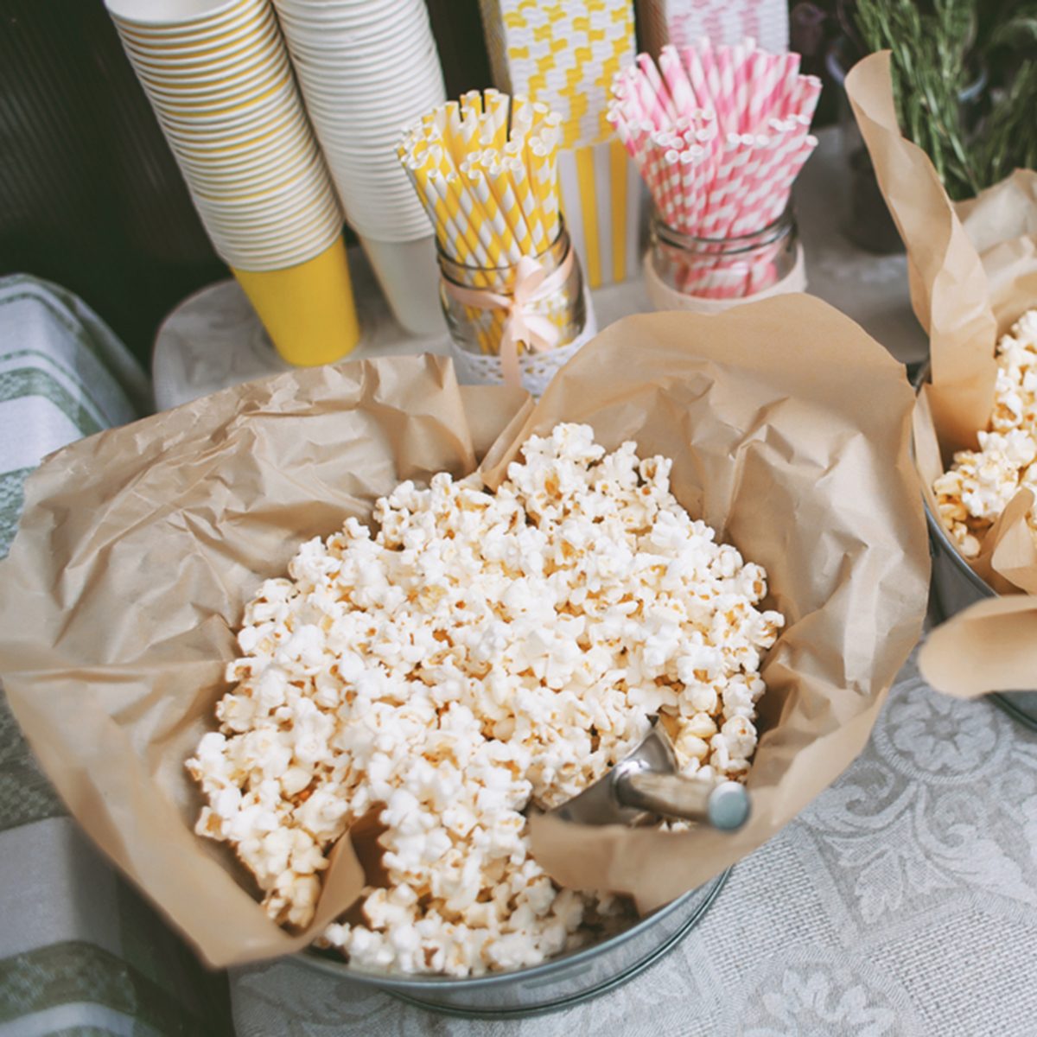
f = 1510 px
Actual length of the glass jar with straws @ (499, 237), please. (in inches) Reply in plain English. Physically, the glass jar with straws @ (499, 237) is about 7.3 inches in length.
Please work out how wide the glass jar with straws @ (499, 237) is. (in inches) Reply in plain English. In reality, the glass jar with straws @ (499, 237) is 3.0 inches wide.
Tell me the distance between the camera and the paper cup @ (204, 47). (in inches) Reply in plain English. In camera coordinates, the paper cup @ (204, 47) has a depth of 34.1 inches.
